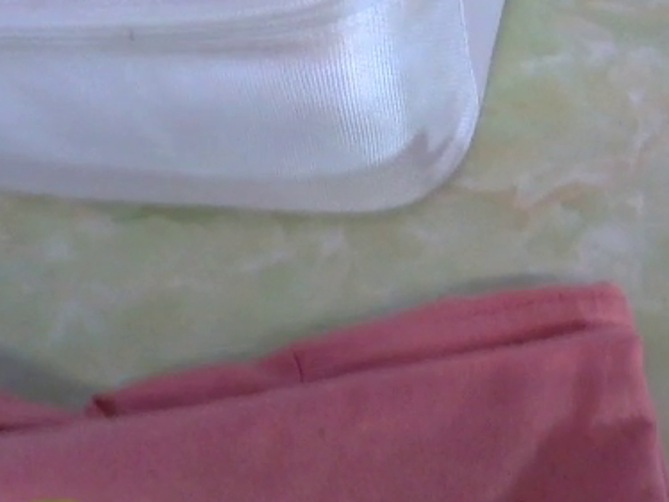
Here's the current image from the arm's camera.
1. The spot at pixel (507, 386) is it farther from camera than the white box at (179, 45)?
no
2. depth of the spot at pixel (120, 402) relative to the spot at pixel (653, 447), how much more
Report lengths in cm.
about 6.3 centimeters
3. Which of these is closer to the viewer: the spot at pixel (188, 58) or the spot at pixel (57, 361)?
the spot at pixel (188, 58)
4. How far off is the spot at pixel (207, 351) from whoever took this picture? Report lengths in cm.
about 23.4 centimeters
5. what depth is the spot at pixel (491, 418) at
Report lengths in cm.
about 16.3 centimeters
